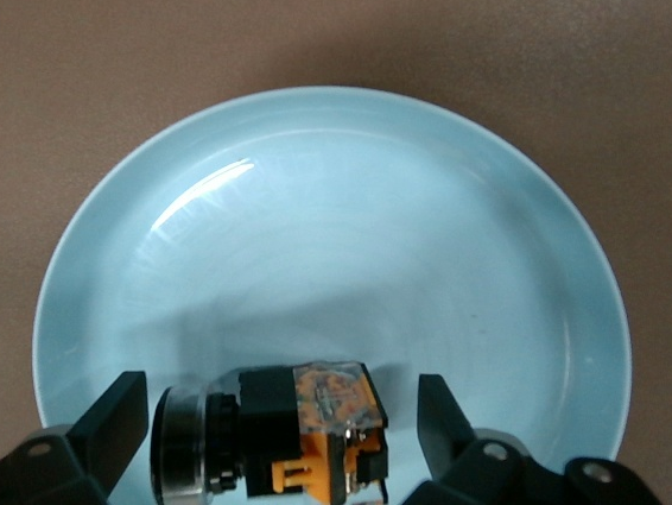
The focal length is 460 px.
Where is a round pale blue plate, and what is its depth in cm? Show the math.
Location: (292, 226)
Edge pixels: (69, 225), (630, 352)
Span in the image = √((630 - 69)² + (352 - 225)²) = 575 px
True span ≈ 17.3 cm
Depth = focal length · true span / span in the image = 460 · 17.3 / 575 = 13.8 cm
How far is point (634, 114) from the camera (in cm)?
14.4
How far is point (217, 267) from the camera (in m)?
0.153
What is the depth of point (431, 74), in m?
0.144
